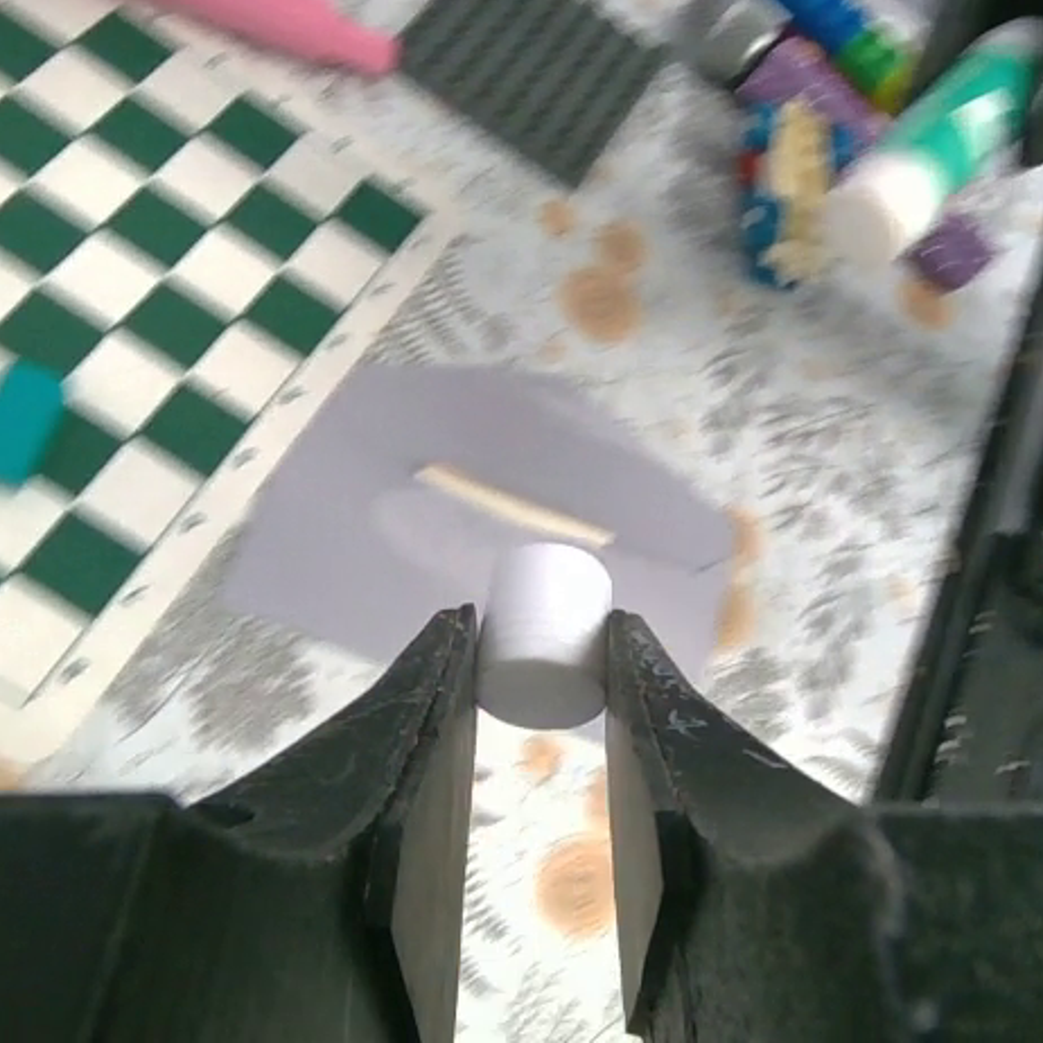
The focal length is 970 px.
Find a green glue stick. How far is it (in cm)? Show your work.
Position in the image: (960, 123)
Opposite edges: (910, 104), (978, 170)
Size in the image = √((978 - 910)² + (170 - 104)²) = 95 px
Physical size ≈ 1.9 cm
Depth = focal length · physical size / size in the image = 970 · 1.9 / 95 = 19.4 cm
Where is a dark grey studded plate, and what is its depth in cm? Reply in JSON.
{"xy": [520, 55], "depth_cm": 55.2}
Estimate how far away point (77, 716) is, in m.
0.372
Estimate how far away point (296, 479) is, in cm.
43.2
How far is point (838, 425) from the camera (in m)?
0.545
